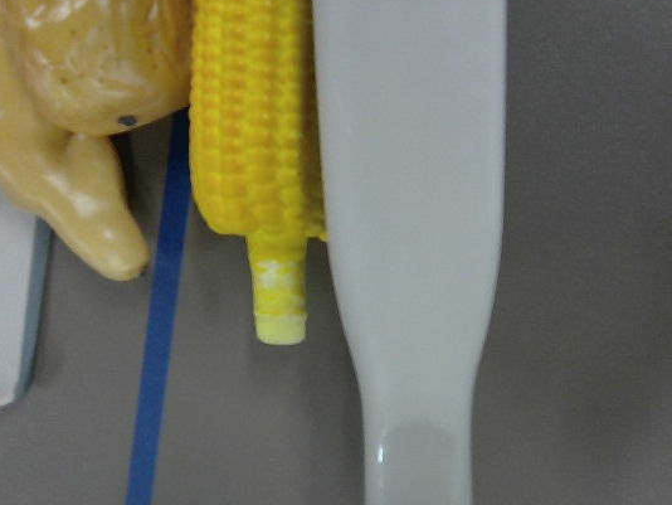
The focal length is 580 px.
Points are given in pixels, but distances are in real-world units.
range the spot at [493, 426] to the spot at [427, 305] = 9.7 cm
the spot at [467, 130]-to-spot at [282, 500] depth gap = 10.1 cm
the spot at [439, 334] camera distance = 11.3 cm
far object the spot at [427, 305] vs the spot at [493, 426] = the spot at [493, 426]
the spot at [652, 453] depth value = 17.9 cm
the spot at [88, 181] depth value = 18.1 cm
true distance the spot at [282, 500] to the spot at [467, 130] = 15.7 cm
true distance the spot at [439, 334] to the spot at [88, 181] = 12.3 cm
